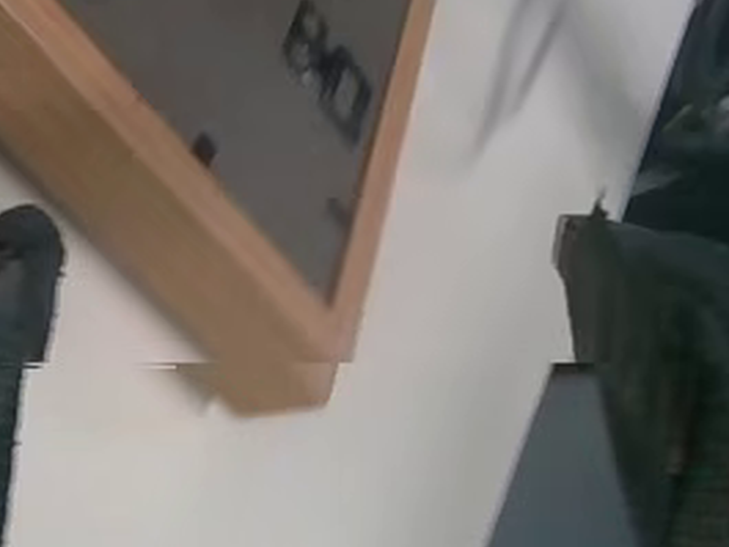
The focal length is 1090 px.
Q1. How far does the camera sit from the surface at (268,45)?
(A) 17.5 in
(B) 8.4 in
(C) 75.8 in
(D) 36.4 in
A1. (B) 8.4 in

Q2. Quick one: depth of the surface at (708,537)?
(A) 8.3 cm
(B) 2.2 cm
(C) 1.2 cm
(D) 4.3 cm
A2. (A) 8.3 cm

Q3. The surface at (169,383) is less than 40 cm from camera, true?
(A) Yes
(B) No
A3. (A) Yes

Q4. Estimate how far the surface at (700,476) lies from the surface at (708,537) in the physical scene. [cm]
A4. 0.4 cm

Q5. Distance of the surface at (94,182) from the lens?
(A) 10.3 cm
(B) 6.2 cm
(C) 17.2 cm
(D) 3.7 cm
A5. (C) 17.2 cm

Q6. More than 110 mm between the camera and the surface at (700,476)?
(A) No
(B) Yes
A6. (A) No

